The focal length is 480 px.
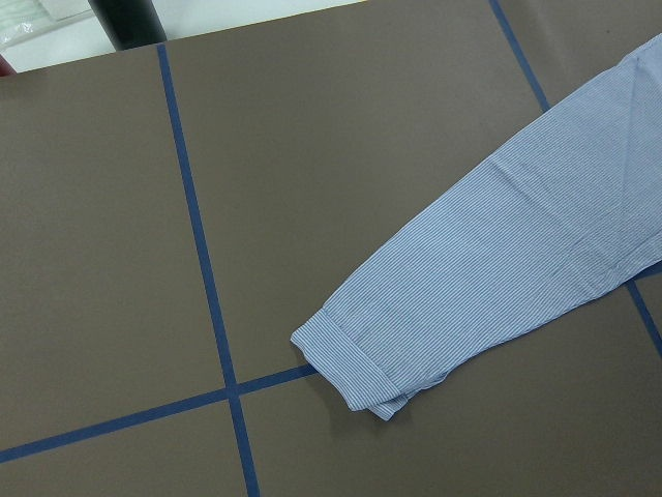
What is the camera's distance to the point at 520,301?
0.467 meters

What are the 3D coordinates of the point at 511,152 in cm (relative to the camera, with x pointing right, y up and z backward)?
(19.4, 10.6, -51.9)

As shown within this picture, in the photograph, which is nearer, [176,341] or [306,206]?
[176,341]

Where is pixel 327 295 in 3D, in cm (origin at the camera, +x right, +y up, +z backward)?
(-0.4, -4.3, -46.6)

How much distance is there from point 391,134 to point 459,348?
23.7cm

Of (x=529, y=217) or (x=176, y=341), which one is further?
(x=529, y=217)

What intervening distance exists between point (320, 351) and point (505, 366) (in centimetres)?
17.3

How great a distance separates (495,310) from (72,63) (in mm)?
530

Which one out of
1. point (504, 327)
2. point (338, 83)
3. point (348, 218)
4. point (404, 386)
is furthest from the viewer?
point (338, 83)

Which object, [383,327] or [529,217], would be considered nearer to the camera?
[383,327]

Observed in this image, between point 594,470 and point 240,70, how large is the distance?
533 millimetres

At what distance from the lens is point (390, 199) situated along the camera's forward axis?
49.9 centimetres

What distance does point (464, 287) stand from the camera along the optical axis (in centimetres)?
46.9

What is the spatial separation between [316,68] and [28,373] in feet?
1.391

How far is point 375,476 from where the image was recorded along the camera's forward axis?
0.416m

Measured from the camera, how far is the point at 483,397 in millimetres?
439

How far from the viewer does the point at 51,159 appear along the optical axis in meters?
0.503

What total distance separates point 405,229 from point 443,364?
0.137 metres

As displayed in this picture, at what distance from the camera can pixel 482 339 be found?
1.488 ft

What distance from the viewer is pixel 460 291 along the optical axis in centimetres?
46.8

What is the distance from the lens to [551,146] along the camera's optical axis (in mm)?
522

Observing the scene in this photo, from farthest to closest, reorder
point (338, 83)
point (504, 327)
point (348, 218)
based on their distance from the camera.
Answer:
point (338, 83)
point (348, 218)
point (504, 327)

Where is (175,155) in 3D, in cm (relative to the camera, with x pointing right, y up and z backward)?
(-16.5, 10.1, -50.8)
